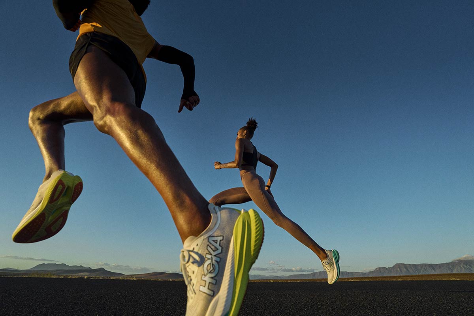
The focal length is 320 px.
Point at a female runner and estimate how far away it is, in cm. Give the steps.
Pixel: (266, 196)
Edge pixels: (236, 139), (334, 281)
Span in pixels = √((334 − 236)² + (281 − 139)²) = 173 px
Actual span ≈ 158.0 cm
Distance from the camera = focal length × actual span ÷ span in pixels = 320 × 158.0 ÷ 173 = 292.3 cm
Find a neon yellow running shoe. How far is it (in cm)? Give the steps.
Pixel: (49, 208)
Edge pixels: (23, 243), (74, 175)
Span in pixels = √((74 − 23)² + (243 − 175)²) = 85 px
Actual span ≈ 30.0 cm
Distance from the camera = focal length × actual span ÷ span in pixels = 320 × 30.0 ÷ 85 = 112.9 cm
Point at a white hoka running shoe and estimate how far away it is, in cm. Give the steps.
Pixel: (331, 266)
Edge pixels: (331, 250), (332, 283)
Span in pixels = √((332 − 331)² + (283 − 250)²) = 33 px
Actual span ≈ 23.4 cm
Distance from the camera = focal length × actual span ÷ span in pixels = 320 × 23.4 ÷ 33 = 226.9 cm
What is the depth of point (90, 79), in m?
1.064
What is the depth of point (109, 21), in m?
1.272
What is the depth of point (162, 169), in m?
0.899
